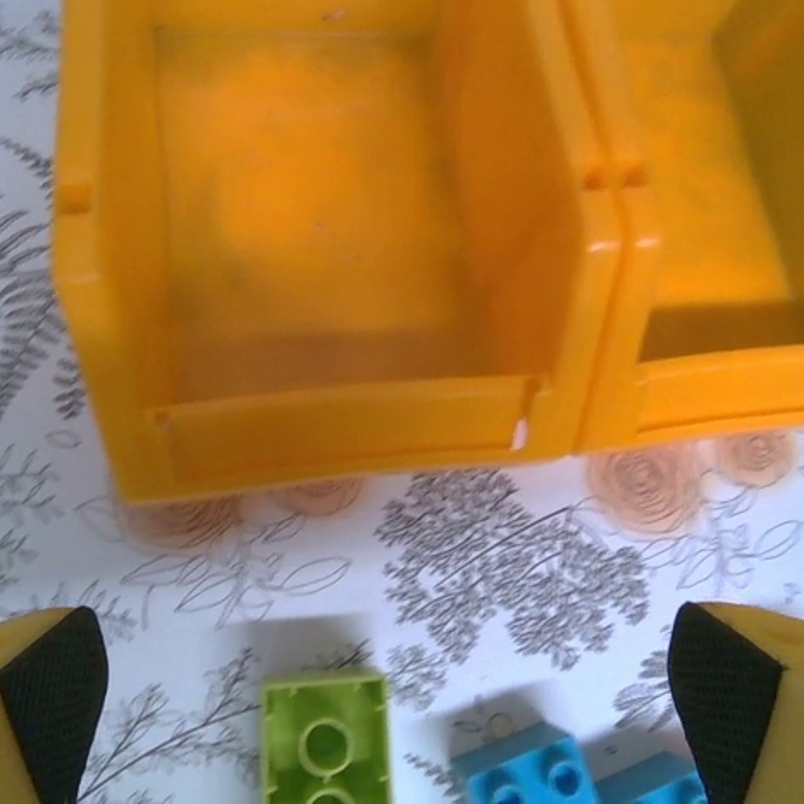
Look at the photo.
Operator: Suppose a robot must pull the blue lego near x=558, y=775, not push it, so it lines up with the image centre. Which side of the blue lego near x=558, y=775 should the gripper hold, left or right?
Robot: left
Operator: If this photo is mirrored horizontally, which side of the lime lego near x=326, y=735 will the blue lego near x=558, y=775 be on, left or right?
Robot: left
